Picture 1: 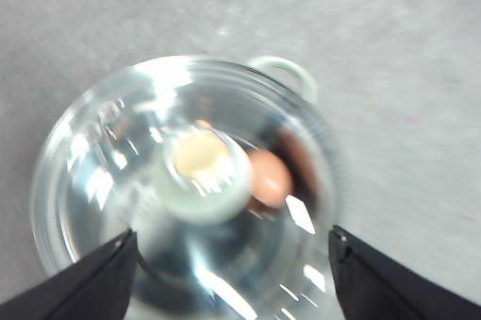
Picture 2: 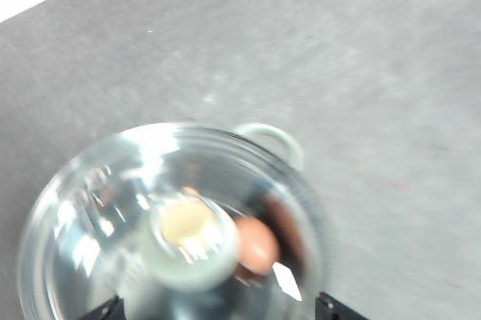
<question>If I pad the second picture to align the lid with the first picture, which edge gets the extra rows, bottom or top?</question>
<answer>Bottom</answer>
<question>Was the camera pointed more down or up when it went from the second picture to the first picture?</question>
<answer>Down</answer>
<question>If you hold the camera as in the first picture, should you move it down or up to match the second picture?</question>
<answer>Up</answer>
